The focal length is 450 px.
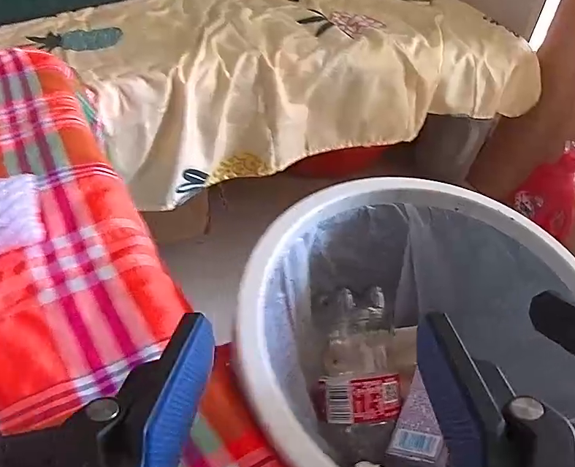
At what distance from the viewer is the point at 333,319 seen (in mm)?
318

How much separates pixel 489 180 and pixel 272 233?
3.583 ft

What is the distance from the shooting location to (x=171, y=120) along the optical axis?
0.559 metres

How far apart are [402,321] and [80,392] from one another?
270mm

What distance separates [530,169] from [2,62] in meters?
1.160

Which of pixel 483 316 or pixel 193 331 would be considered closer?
pixel 193 331

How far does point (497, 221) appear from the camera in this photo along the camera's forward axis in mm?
303

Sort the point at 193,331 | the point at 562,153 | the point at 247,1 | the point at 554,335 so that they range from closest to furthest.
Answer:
the point at 193,331, the point at 554,335, the point at 247,1, the point at 562,153

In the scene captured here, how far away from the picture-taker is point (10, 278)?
20.0 centimetres

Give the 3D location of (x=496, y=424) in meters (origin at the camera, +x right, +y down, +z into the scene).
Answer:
(0.039, 0.037, 0.073)

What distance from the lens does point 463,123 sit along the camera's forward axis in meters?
0.979

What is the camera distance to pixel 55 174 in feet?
0.846

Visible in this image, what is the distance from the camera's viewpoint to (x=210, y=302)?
75.4cm

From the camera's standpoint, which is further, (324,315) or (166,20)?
(166,20)

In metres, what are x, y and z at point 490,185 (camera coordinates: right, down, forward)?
(0.570, -0.131, 1.168)

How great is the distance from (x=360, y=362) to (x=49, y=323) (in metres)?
0.205

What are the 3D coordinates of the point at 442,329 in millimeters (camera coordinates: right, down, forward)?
(38, 25, 106)

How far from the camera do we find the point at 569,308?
15.0cm

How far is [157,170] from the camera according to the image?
1.942ft

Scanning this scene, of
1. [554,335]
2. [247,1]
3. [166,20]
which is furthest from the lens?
[247,1]

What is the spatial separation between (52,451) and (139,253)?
0.554 ft

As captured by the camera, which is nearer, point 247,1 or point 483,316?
point 483,316

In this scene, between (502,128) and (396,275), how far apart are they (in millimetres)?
949
